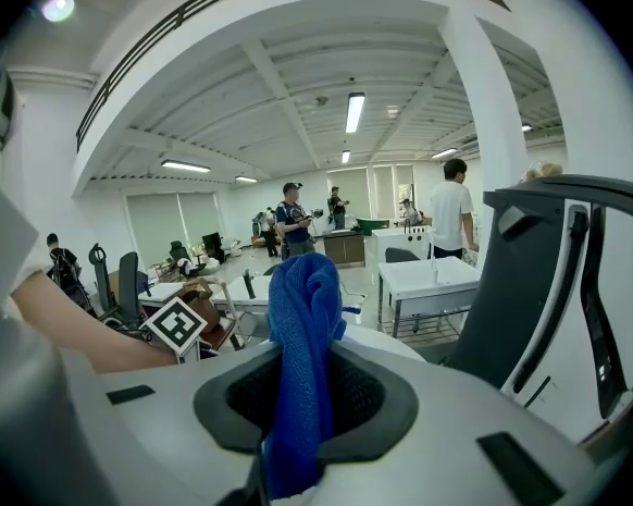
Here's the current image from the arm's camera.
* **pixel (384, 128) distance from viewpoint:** 306 cm.
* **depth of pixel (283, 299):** 10 cm.
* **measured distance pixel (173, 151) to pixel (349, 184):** 470 cm.
